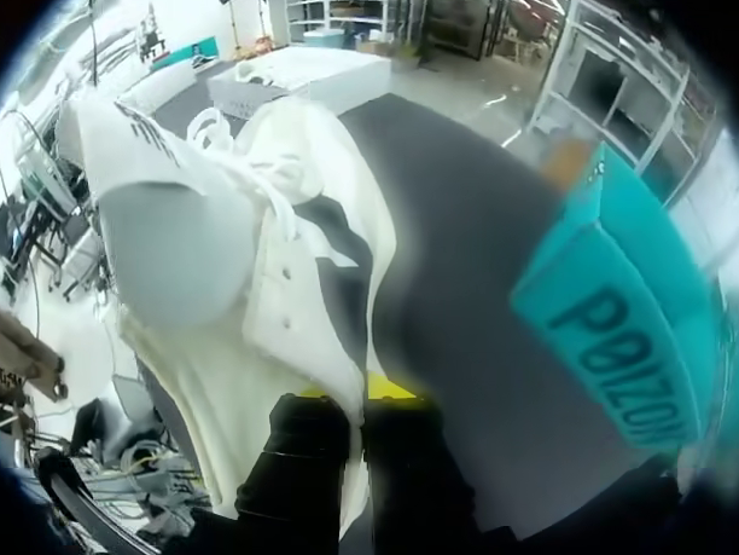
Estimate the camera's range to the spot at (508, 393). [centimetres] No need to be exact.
23 centimetres
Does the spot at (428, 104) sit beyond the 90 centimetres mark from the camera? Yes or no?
yes
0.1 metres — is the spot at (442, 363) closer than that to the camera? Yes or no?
no
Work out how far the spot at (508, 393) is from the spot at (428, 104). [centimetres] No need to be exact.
252 centimetres
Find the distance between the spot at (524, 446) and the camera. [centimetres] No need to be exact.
20 centimetres
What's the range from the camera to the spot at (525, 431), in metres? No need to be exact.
0.20 metres
